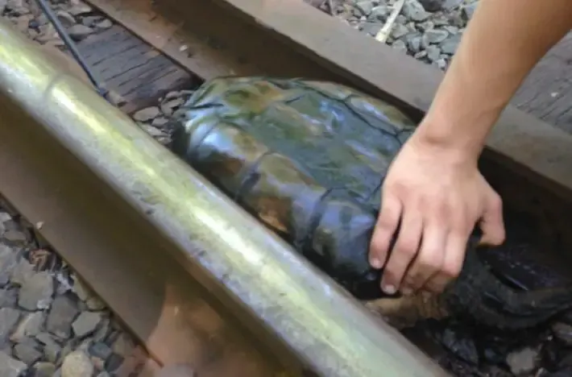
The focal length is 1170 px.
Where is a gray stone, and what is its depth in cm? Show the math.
Location: (61, 316)
Endpoints: (57, 336), (66, 296)
Size in pixels = sqrt((66 - 57)^2 + (336 - 296)^2) = 41 px
Physical size: about 4.7 cm
Depth = focal length * physical size / size in pixels = 1170 * 4.7 / 41 = 134.1 cm
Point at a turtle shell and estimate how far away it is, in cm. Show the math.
Location: (300, 162)
Endpoints: (201, 87), (375, 220)
Size in pixels = sqrt((375 - 201)^2 + (220 - 87)^2) = 219 px
Physical size: about 24.4 cm
Depth = focal length * physical size / size in pixels = 1170 * 24.4 / 219 = 130.4 cm
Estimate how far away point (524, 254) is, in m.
1.28
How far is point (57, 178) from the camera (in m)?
1.38
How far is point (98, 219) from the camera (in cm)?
133.0
